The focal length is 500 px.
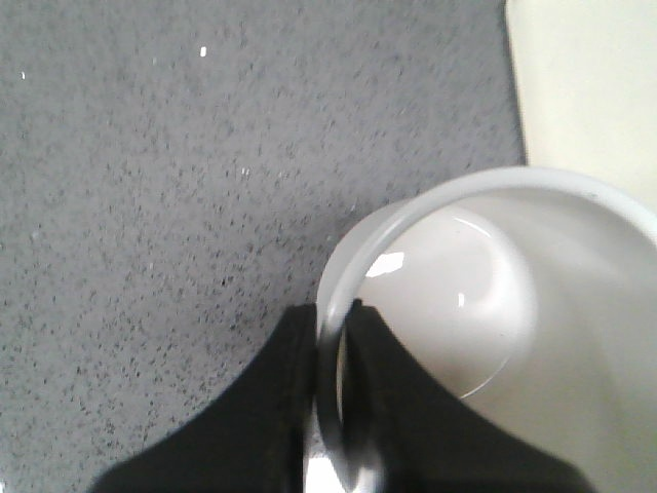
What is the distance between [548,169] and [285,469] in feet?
0.285

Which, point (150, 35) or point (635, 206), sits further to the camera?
point (150, 35)

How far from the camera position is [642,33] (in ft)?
1.112

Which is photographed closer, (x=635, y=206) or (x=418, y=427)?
(x=418, y=427)

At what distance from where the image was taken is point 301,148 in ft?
1.118

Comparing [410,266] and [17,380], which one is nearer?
[410,266]

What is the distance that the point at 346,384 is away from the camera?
0.365 ft

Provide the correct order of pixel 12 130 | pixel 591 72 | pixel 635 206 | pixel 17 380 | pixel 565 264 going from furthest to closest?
pixel 12 130 > pixel 591 72 > pixel 17 380 > pixel 565 264 > pixel 635 206

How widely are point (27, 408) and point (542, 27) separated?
0.413m

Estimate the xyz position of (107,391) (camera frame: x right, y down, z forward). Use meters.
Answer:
(-0.135, 0.102, 0.309)

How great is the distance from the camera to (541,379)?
6.65 inches

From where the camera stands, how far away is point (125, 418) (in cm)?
30.5

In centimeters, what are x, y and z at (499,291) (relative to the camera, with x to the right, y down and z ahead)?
(6.3, 2.5, 18.8)

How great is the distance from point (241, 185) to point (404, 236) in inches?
6.78

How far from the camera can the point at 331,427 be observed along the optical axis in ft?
0.365

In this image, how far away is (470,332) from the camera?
0.190 meters

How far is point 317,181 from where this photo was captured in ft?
1.096

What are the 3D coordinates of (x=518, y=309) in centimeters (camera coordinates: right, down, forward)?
(6.9, 3.1, 18.4)

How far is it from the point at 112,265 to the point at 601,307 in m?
0.285

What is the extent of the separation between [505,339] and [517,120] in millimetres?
193

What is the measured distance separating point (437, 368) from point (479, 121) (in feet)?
0.652

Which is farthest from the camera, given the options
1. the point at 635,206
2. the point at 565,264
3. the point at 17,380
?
the point at 17,380

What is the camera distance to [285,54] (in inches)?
14.14
